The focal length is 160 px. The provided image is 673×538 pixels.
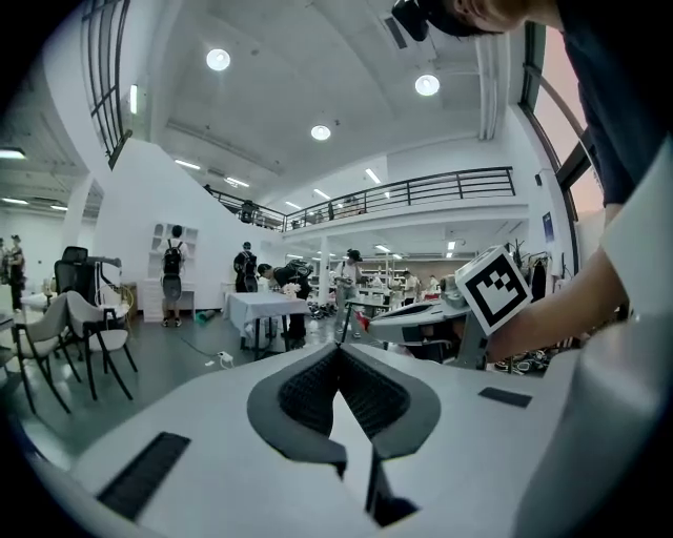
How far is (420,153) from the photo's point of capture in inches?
163.03

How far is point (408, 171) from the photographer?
437.5 cm

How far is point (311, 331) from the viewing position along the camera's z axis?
10.089 ft

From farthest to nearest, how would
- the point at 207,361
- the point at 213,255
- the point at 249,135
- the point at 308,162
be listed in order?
1. the point at 308,162
2. the point at 249,135
3. the point at 213,255
4. the point at 207,361

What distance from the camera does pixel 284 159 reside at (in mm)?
6439

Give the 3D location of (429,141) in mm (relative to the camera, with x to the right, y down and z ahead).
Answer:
(2895, -3815, 3795)

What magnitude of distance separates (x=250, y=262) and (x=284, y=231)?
12.956ft

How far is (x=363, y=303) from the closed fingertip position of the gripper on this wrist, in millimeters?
2149

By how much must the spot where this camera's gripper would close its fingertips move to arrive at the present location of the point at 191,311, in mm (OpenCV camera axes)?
(-3332, 1049, 2739)

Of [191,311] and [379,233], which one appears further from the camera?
[379,233]

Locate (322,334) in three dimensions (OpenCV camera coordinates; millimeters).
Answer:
(-271, 1382, 2943)

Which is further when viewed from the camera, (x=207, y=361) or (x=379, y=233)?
(x=379, y=233)

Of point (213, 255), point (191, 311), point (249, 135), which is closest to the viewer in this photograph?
point (191, 311)

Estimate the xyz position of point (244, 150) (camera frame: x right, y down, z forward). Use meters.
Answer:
(-4.096, -5.070, 5.653)

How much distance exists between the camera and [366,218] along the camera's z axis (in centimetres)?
465.8

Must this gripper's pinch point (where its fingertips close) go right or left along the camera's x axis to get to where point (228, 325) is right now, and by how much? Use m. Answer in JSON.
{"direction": "left", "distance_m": 2.210}

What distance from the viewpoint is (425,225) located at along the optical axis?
3.898 meters

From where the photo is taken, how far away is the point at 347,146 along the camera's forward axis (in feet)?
17.670

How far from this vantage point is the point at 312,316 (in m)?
4.208

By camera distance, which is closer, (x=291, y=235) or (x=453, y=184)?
(x=453, y=184)

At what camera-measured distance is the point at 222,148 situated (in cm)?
517.8

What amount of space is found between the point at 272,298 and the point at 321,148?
6512 millimetres

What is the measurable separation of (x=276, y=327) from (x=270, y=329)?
0.481 meters

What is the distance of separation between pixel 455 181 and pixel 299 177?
6.619 metres

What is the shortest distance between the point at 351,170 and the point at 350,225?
360.4 centimetres

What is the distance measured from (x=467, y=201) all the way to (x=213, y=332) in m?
6.024

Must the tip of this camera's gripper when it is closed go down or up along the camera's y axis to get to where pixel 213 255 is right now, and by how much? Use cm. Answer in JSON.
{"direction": "up", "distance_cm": 25.9}
